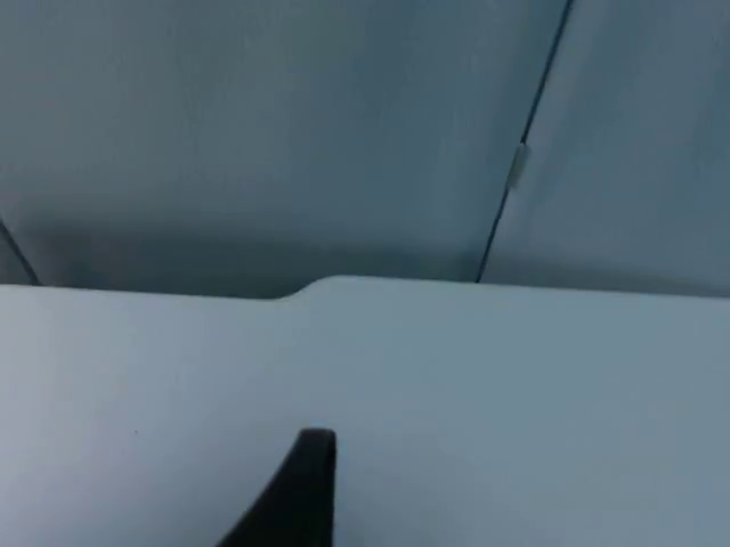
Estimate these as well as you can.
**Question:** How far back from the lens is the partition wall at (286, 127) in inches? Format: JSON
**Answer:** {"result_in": 18.6}

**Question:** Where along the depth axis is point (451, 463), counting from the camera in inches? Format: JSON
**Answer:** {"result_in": 19.0}

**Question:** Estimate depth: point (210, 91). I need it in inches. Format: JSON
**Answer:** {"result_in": 17.8}

